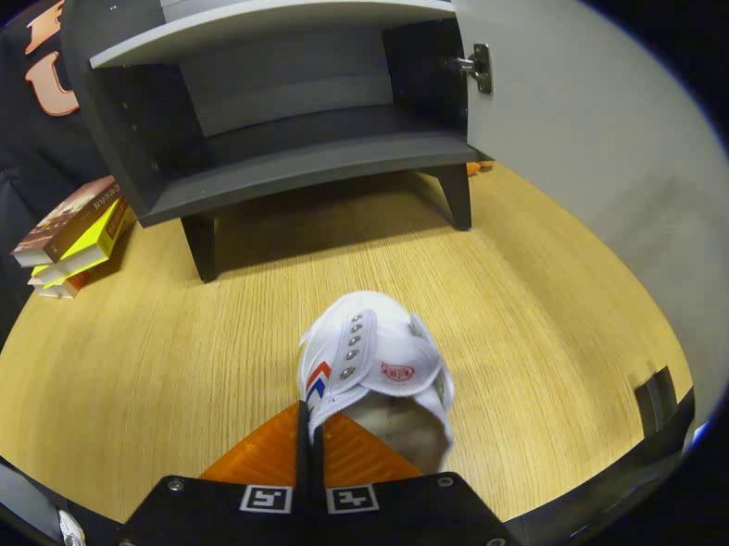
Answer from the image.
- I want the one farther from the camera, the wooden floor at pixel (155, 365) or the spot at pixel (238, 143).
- The more distant is the spot at pixel (238, 143).
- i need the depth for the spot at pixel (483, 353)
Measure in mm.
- About 261 millimeters.
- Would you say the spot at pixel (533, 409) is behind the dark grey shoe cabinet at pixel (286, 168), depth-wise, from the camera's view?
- no
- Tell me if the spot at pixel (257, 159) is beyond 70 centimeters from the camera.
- no
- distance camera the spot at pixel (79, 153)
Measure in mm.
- Around 429 millimeters.
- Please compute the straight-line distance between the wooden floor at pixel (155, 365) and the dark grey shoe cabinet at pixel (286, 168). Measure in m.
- approx 0.286 meters
